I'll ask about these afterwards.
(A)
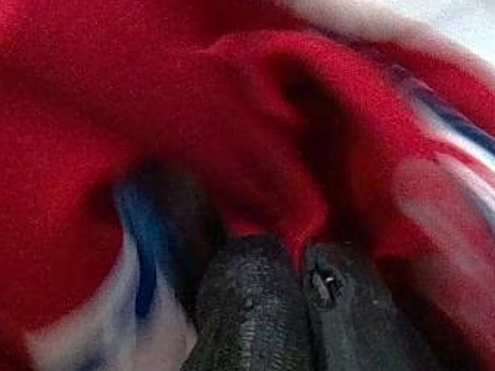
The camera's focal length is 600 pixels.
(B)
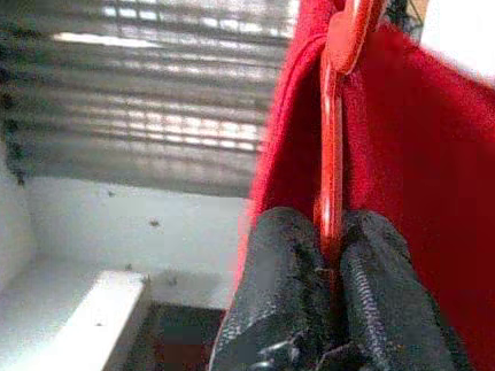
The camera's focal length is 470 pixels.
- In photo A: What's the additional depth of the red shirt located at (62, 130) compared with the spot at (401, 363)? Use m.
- 0.023 metres.
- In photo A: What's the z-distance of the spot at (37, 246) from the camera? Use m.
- 0.083 metres.
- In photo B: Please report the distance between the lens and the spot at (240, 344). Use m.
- 0.061 metres.
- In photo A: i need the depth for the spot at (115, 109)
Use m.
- 0.085 metres.
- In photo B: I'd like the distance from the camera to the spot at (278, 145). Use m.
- 0.107 metres.
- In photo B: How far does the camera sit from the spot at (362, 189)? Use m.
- 0.109 metres.
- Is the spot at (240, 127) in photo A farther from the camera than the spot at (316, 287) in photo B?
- Yes.
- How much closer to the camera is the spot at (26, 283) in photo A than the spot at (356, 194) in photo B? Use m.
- 0.023 metres.
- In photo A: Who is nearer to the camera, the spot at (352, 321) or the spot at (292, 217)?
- The spot at (352, 321).
